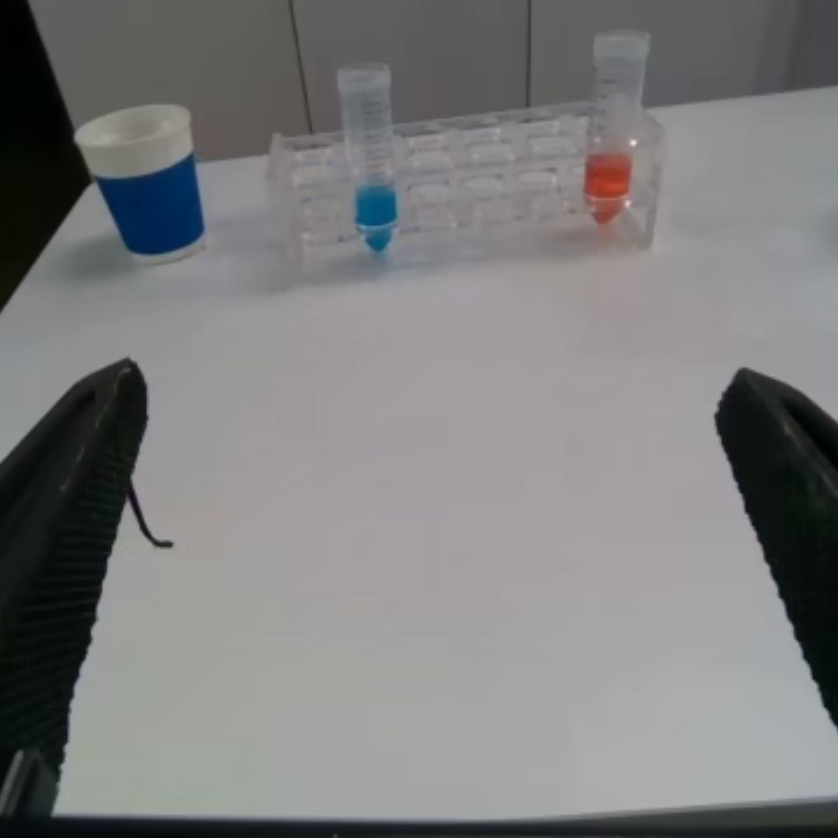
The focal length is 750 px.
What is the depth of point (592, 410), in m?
0.37
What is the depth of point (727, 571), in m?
0.29
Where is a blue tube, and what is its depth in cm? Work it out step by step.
Position in the image: (373, 161)
Edge pixels: (363, 63), (373, 252)
Apparent size = √((373 - 363)² + (252 - 63)²) = 189 px
Actual size ≈ 11.1 cm
Depth = focal length · actual size / apparent size = 750 · 11.1 / 189 = 44.0 cm
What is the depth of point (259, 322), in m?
0.46
